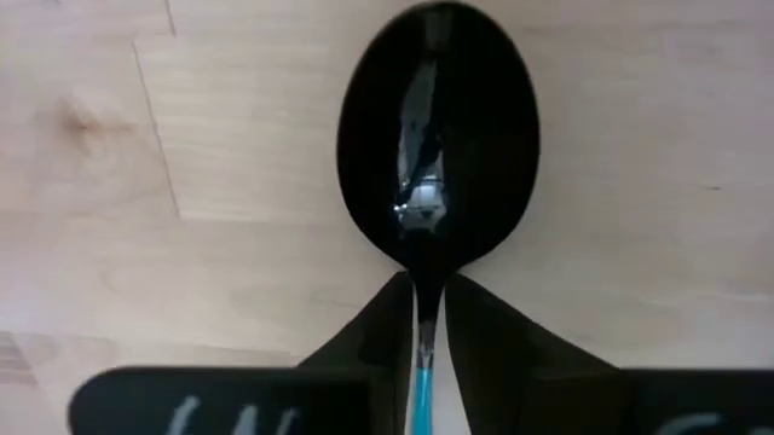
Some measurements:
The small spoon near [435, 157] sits 0.04 metres from the gripper's fingertips.
